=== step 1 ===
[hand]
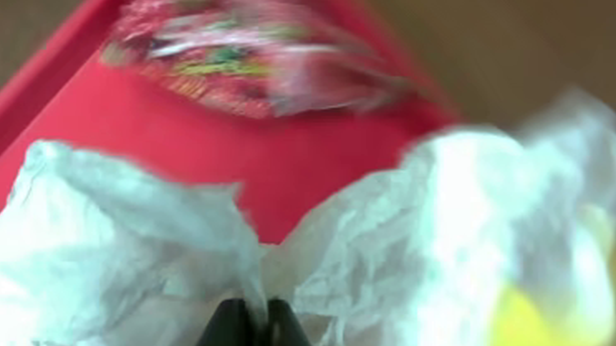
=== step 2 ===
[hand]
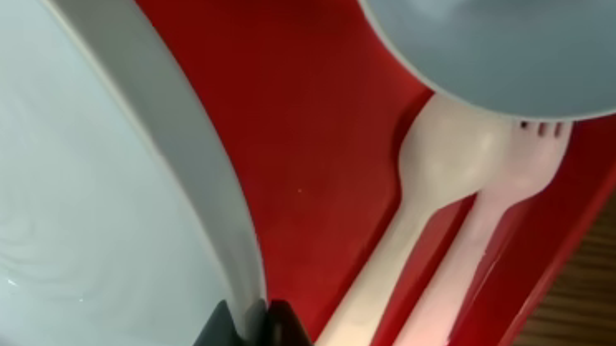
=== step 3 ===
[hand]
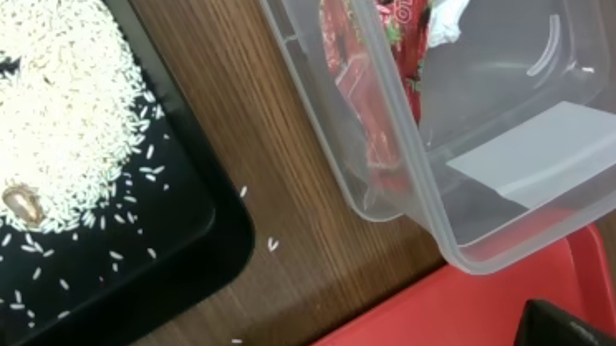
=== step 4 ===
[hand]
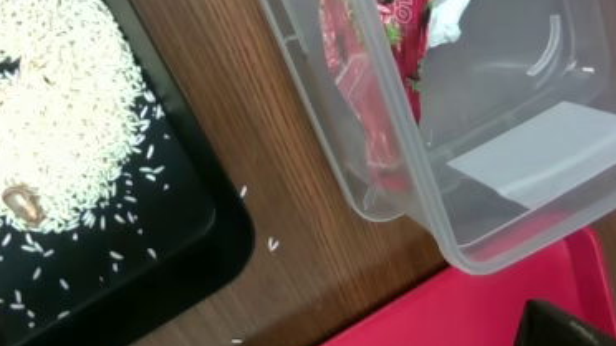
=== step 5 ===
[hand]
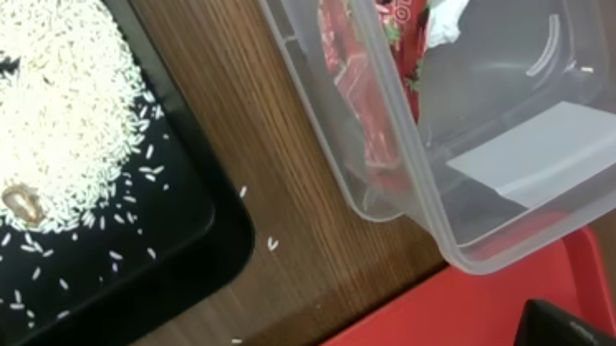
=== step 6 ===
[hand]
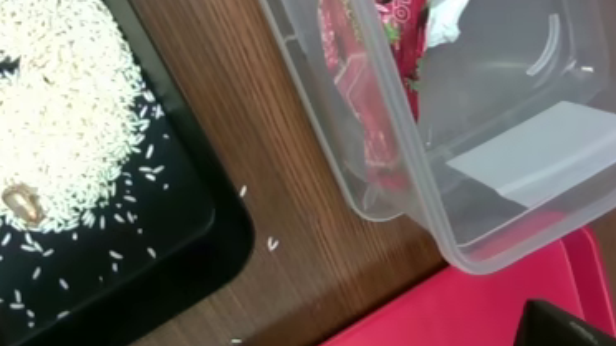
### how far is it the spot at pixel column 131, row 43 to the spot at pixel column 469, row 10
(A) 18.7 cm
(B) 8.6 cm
A

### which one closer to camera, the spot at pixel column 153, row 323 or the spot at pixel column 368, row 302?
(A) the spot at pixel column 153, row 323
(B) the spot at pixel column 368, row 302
A

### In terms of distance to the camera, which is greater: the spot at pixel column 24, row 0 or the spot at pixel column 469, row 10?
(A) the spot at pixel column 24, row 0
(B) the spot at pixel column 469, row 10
B

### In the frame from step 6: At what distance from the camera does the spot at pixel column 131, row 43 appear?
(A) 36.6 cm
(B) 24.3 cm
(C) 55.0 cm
B

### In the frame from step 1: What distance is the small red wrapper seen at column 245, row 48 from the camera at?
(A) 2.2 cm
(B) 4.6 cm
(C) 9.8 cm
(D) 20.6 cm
D

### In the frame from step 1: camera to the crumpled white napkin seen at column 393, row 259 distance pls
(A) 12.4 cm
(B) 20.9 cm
A

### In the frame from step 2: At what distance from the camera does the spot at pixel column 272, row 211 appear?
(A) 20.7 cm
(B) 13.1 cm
A

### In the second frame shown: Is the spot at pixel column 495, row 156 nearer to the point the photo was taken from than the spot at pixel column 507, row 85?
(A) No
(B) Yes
A

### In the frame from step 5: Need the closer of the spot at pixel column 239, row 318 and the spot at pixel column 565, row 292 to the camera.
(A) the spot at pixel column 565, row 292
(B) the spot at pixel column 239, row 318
B

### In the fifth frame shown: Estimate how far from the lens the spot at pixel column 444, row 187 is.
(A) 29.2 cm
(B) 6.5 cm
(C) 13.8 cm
A

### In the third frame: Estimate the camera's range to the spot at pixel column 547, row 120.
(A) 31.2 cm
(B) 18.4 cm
A

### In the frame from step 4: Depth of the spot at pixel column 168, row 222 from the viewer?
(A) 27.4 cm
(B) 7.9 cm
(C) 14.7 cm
A

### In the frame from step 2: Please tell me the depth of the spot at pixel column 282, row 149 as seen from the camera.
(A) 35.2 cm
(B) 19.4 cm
B

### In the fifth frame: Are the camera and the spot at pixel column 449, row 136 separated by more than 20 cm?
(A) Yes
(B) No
A

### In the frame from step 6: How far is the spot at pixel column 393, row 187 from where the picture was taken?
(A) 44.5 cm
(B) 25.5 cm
B

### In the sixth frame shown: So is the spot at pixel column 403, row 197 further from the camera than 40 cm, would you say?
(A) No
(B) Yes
A

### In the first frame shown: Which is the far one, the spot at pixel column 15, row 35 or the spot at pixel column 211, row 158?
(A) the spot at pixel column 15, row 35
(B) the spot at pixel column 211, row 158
B

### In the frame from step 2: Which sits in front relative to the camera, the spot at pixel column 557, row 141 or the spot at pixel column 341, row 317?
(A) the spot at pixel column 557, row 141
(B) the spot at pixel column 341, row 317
A

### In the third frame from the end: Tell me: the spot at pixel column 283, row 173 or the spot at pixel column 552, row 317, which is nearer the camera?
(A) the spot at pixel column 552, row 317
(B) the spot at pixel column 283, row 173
A

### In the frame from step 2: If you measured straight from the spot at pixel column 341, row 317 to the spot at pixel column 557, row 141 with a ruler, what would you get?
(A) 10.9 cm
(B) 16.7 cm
A

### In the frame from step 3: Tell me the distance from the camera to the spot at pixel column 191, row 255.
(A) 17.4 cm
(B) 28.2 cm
B

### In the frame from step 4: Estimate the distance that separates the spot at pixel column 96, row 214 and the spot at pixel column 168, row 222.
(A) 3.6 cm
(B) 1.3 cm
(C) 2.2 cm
A

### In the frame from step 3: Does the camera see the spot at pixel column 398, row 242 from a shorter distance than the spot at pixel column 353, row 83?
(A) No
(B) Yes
A

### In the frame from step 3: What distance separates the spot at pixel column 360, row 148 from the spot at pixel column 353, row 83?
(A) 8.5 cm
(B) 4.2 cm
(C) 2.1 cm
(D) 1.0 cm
B

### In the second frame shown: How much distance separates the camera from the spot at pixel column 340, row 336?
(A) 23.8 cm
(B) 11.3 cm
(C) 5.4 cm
A

